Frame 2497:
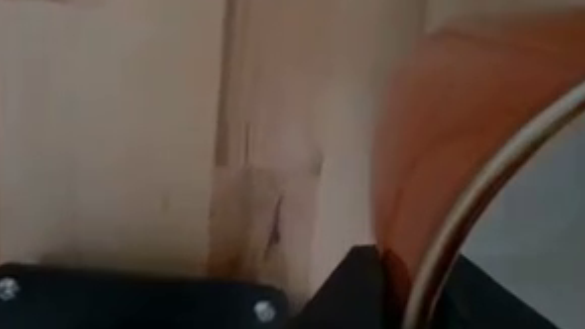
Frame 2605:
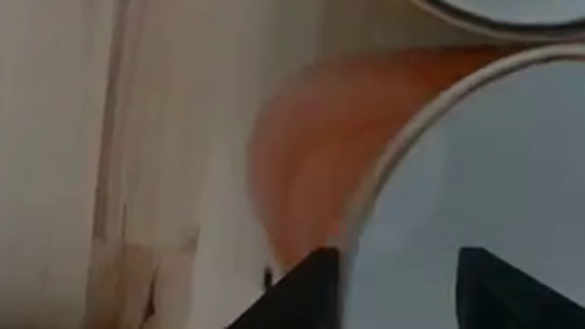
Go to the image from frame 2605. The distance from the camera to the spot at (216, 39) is 29 cm.
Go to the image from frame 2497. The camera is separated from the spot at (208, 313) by 29 cm.
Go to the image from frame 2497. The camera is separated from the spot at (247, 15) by 27 cm.
